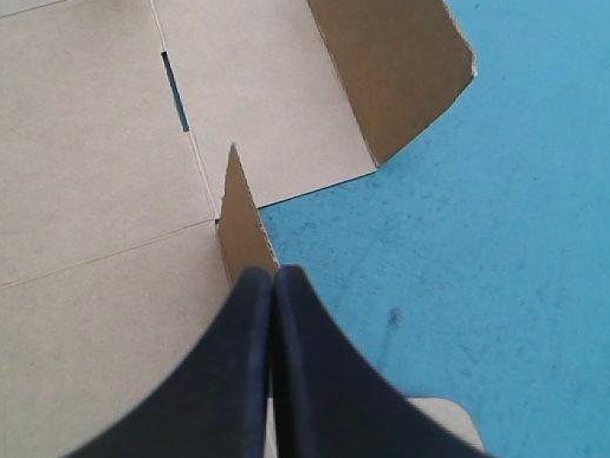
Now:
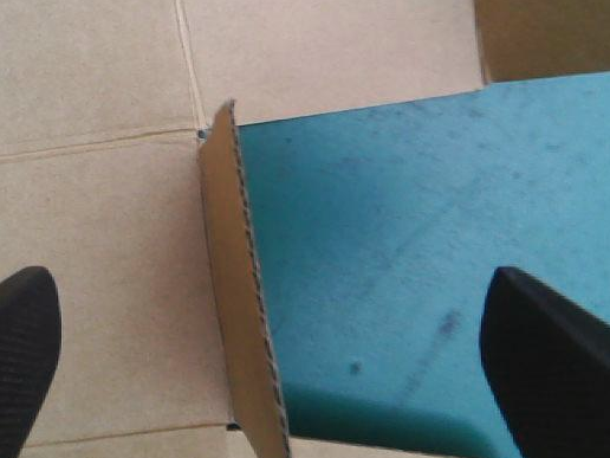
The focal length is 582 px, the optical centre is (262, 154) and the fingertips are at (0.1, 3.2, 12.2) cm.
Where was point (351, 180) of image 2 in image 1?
[312, 235]
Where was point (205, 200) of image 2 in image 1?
[225, 256]
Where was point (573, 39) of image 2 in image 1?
[404, 123]
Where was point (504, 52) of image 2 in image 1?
[379, 145]
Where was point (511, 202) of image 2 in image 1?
[411, 233]
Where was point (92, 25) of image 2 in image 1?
[148, 172]
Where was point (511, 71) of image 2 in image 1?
[385, 154]
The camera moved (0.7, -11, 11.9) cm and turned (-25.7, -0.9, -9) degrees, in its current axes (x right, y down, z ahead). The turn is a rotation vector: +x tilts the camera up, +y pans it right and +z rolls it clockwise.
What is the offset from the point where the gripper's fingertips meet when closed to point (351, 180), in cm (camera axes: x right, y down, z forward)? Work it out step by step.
In image 1: (312, 235)
Lens distortion: small
With the camera's turn undone = (312, 235) rotated by (25.7, 0.9, 9) degrees = (331, -23)
Disparity in y = -23 - 180 = -203 px
Pixels from centre = -23 - 154 = -177 px
Depth = (focal length * move down - pixels from centre * move ahead) / disparity = (582 * (-11) - (-177) * 11.9) / (-203) = (-6402 - (-2106.3)) / (-203) = -4295.7 / (-203) = 21.2 cm
Right of the camera = (x - centre x) * depth / focal length = (351 - 262) * 21.2 / 582 = 3.2 cm
Down from the camera = (y - centre y) * depth / focal length = (180 - 154) * 21.2 / 582 = 0.9 cm
From the fingertips = (right, down, depth) - fingertips = (3.2, 0.9, 21.2) - (0.1, 3.2, 12.2) = (3.1, -2.3, 9.0) cm
Between the fingers? no
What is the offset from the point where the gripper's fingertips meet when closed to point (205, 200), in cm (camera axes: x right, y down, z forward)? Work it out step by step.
In image 1: (225, 256)
Lens distortion: small
With the camera's turn undone = (225, 256) rotated by (25.7, 0.9, 9) degrees = (239, -16)
Disparity in y = -16 - 200 = -216 px
Pixels from centre = -16 - 154 = -170 px
Depth = (focal length * move down - pixels from centre * move ahead) / disparity = (582 * (-11) - (-170) * 11.9) / (-216) = (-6402 - (-2023)) / (-216) = -4379 / (-216) = 20.3 cm
Right of the camera = (x - centre x) * depth / focal length = (205 - 262) * 20.3 / 582 = -2.0 cm
Down from the camera = (y - centre y) * depth / focal length = (200 - 154) * 20.3 / 582 = 1.6 cm
From the fingertips = (right, down, depth) - fingertips = (-2.0, 1.6, 20.3) - (0.1, 3.2, 12.2) = (-2.1, -1.6, 8.1) cm
Between the fingers? no
